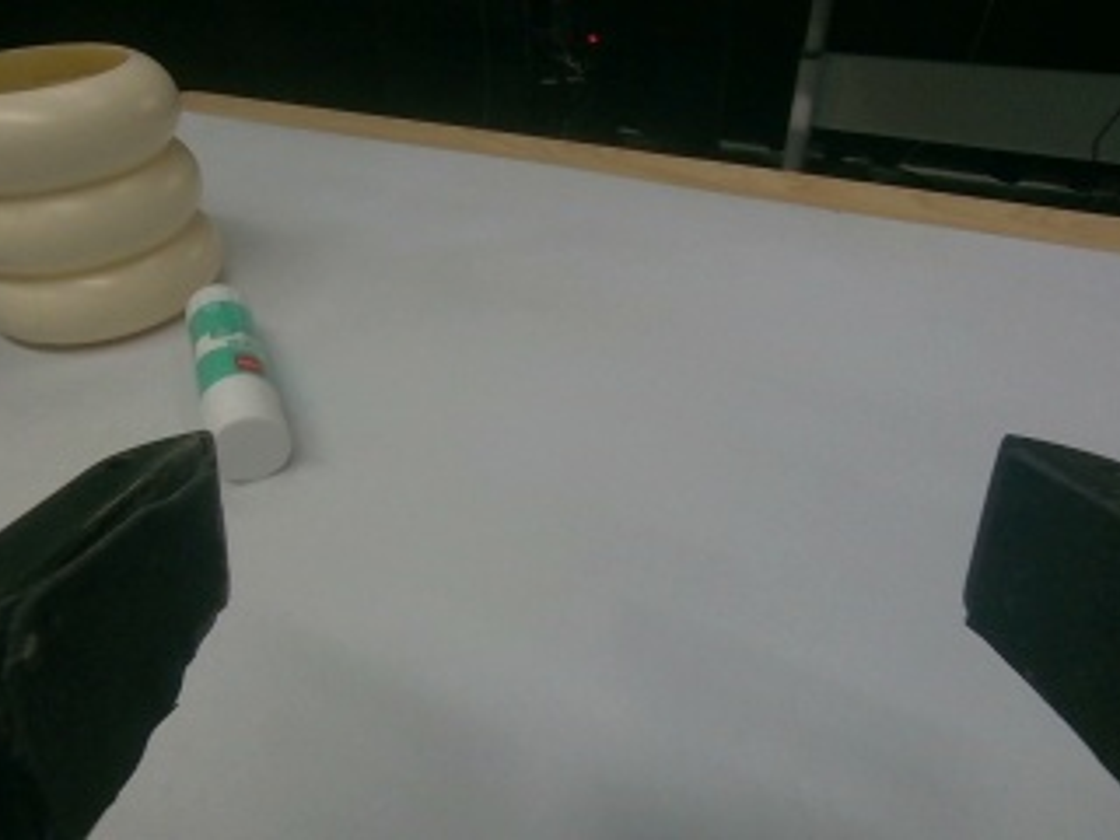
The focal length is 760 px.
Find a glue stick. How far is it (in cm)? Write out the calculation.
Position in the image: (236, 397)
Opposite edges: (199, 392), (266, 372)
Size in pixels = √((266 - 199)² + (392 - 372)²) = 70 px
True size ≈ 2.2 cm
Distance from the camera = focal length × true size / size in pixels = 760 × 2.2 / 70 = 23.9 cm
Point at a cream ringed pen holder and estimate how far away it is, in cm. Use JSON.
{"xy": [29, 131], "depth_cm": 25.9}
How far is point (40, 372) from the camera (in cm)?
30.2
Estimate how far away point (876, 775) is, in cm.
16.4
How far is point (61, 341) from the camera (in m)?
0.304
